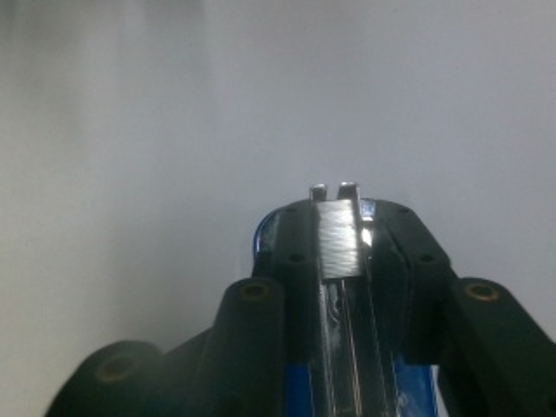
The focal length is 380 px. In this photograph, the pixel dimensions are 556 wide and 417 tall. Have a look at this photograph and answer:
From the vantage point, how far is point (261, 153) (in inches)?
6.45

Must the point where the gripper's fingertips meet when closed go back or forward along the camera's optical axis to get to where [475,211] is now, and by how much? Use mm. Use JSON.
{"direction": "forward", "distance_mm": 35}

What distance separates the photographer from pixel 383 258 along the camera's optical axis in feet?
0.277

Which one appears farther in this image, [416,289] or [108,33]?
[108,33]

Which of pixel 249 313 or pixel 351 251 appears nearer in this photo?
pixel 249 313

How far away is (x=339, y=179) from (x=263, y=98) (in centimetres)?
5.3

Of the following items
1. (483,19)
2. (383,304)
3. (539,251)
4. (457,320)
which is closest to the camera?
(457,320)

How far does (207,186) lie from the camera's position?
160 millimetres

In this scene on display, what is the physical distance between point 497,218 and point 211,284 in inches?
4.57

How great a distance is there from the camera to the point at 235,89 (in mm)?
177

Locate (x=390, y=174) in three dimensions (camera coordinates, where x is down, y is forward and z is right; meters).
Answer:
(-0.014, 0.155, 0.047)

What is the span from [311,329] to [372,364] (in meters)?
0.023

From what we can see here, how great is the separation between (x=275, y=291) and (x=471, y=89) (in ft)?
0.492

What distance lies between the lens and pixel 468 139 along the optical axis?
158 millimetres

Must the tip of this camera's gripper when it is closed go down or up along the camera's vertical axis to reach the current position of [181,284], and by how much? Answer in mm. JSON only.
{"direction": "down", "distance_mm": 22}

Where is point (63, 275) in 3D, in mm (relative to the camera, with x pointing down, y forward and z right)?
(26, 152, -82)

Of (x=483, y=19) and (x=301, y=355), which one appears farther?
(x=483, y=19)

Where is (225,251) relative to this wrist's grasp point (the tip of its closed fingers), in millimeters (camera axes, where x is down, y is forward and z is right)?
(10, 39, -39)

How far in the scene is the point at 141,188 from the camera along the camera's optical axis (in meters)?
0.163

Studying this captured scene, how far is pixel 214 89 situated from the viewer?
0.178m

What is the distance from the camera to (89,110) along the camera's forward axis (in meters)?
0.179

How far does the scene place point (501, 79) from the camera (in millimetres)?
168

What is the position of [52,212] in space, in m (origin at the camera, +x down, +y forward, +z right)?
(0.002, 0.162, -0.092)

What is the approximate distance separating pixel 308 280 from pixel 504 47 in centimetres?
17.1

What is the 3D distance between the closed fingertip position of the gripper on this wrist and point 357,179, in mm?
50

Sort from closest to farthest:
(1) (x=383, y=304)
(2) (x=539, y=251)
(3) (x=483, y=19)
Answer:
(1) (x=383, y=304) < (2) (x=539, y=251) < (3) (x=483, y=19)

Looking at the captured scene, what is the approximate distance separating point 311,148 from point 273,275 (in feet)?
0.315
